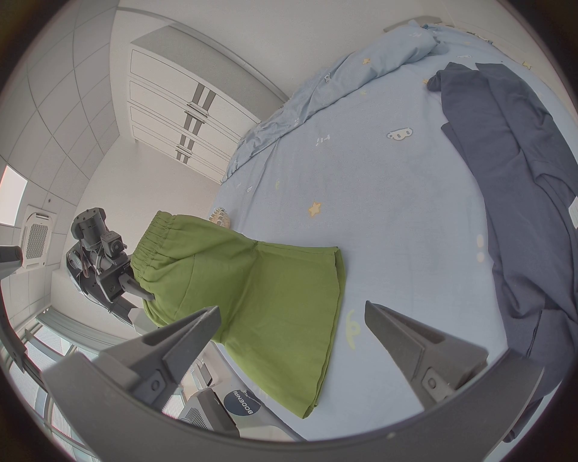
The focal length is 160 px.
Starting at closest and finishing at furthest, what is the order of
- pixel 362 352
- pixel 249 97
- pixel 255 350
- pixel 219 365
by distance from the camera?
1. pixel 362 352
2. pixel 255 350
3. pixel 219 365
4. pixel 249 97

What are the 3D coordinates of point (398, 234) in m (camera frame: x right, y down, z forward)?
(0.152, 0.004, 0.188)

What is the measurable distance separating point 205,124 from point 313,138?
1.482m

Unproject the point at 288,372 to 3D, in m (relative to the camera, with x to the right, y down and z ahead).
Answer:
(0.001, 0.222, 0.193)

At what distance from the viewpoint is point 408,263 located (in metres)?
0.164

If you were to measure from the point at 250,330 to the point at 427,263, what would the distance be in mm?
331

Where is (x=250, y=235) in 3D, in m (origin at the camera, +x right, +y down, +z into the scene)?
(-0.119, 0.014, 0.494)

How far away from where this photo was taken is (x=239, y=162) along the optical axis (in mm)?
1028

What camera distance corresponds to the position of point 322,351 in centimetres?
18.8

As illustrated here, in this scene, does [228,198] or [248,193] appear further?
[228,198]

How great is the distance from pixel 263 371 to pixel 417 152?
461mm

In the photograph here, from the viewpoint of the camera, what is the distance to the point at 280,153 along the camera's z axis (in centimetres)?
60.3

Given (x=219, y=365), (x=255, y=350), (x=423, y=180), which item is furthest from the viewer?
(x=219, y=365)

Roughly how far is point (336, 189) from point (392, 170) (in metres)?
0.114

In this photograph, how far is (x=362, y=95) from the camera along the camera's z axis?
0.360 meters

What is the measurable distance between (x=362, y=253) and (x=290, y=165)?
38.7cm

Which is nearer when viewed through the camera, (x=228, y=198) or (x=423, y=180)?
(x=423, y=180)

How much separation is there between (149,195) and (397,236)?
136.46 inches

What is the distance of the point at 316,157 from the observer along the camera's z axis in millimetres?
404

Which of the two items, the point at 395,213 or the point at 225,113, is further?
the point at 225,113

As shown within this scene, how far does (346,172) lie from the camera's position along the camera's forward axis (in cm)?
30.2

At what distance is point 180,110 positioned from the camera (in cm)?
112.6

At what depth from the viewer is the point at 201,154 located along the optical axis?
1780 mm
